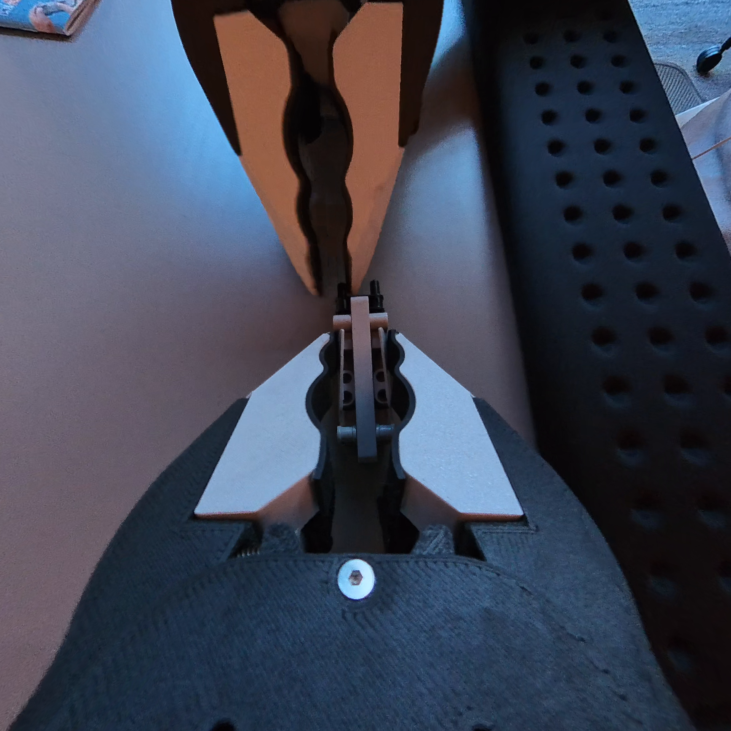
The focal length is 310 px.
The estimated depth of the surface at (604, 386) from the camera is 12.6 centimeters.
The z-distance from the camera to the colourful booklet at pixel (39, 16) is 21.9 centimeters.
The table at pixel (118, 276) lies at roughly 16.7 centimeters from the camera.
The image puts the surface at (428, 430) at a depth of 8.3 centimeters.
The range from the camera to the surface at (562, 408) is 12.9 centimeters.
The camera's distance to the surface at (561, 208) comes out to 15.1 centimeters.
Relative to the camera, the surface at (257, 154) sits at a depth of 12.3 centimeters.
